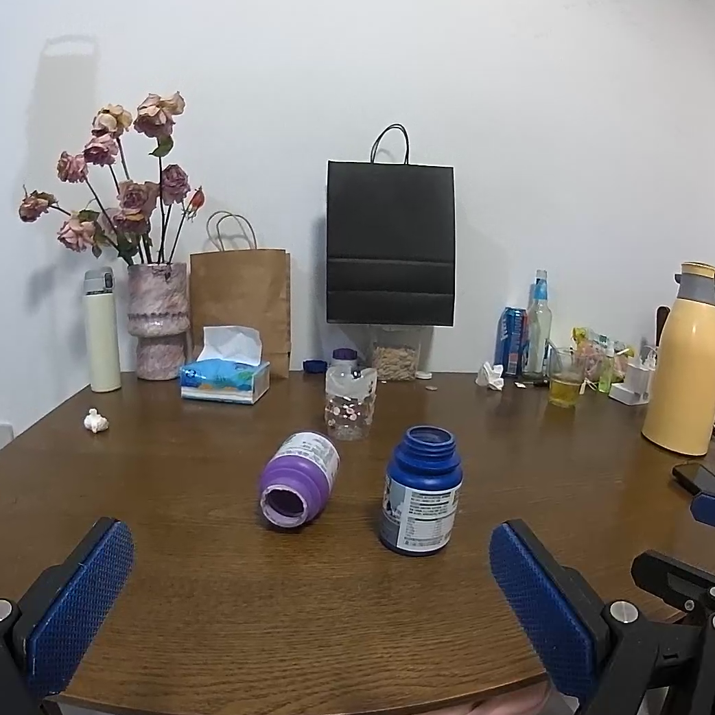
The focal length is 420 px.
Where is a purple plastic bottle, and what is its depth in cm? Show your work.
Position in the image: (299, 481)
Endpoints: (262, 470), (331, 491)
Size in pixels = sqrt((331 - 262)^2 + (491 - 470)^2) = 72 px
Actual size: about 6.3 cm
Distance from the camera = focal length * actual size / size in pixels = 420 * 6.3 / 72 = 36.8 cm
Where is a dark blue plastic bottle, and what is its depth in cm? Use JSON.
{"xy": [421, 490], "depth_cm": 30.7}
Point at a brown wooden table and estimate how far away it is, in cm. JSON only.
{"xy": [243, 620], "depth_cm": 25.5}
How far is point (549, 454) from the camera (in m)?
0.519
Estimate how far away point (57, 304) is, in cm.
85.7
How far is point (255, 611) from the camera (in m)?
0.265
